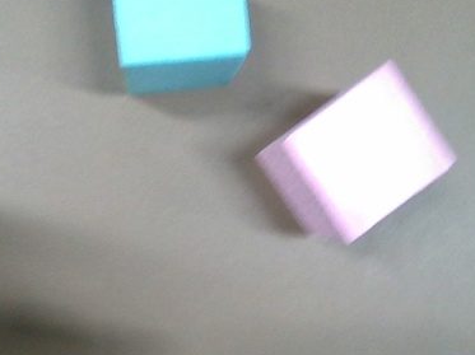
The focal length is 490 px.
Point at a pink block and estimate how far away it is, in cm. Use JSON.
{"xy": [371, 146], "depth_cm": 23.3}
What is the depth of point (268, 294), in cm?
29.4
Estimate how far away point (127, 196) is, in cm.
28.7
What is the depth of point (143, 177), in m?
0.29
